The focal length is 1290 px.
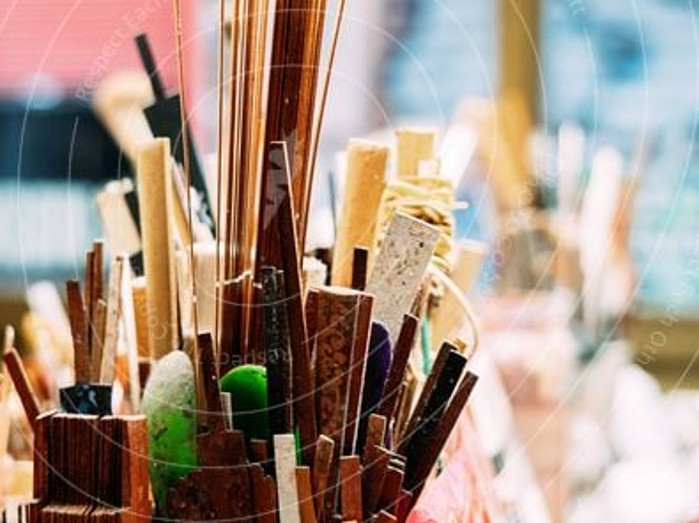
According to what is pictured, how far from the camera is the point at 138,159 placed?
415 mm

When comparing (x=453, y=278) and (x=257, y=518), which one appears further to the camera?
(x=453, y=278)

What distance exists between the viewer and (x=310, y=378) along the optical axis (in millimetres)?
391

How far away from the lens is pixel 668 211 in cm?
147

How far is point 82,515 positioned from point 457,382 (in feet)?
0.40

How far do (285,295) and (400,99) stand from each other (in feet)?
4.10

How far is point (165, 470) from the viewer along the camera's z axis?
39cm

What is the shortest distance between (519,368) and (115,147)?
58 cm

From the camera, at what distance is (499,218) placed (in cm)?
119

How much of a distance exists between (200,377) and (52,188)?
1186 millimetres

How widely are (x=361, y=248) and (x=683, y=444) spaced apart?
25.7 inches

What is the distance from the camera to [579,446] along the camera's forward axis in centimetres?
89

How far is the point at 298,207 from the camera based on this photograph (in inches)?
16.5

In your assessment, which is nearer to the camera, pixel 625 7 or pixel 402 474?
pixel 402 474

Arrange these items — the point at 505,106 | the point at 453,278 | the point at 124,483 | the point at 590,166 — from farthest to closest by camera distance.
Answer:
the point at 505,106 > the point at 590,166 > the point at 453,278 > the point at 124,483

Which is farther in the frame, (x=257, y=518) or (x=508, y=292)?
(x=508, y=292)

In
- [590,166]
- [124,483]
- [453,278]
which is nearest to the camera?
[124,483]

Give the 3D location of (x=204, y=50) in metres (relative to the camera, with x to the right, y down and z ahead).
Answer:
(-0.14, -0.21, 1.24)

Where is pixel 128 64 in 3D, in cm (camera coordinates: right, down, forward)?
(-26, -23, 148)

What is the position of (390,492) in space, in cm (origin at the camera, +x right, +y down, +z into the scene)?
(1, 7, 39)

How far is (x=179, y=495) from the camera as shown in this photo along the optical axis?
1.27ft

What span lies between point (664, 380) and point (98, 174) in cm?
73

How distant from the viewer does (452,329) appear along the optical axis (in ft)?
1.60
